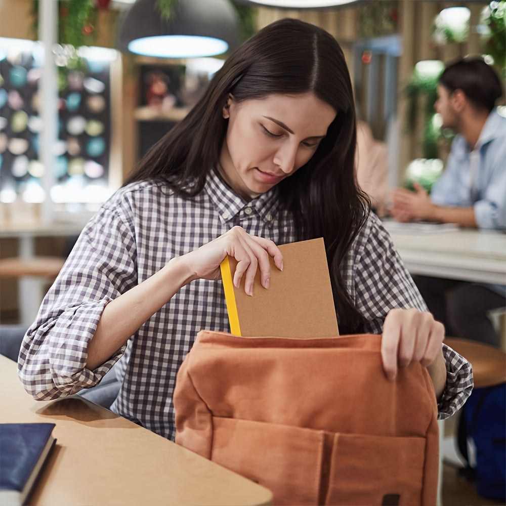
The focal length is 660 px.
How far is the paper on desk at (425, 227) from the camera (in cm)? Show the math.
Edge pixels: (383, 226), (458, 229)
True size ≈ 33.1 cm
Apparent size = √((458 − 383)² + (229 − 226)²) = 75 px
Depth = focal length × true size / apparent size = 660 × 33.1 / 75 = 291.3 cm
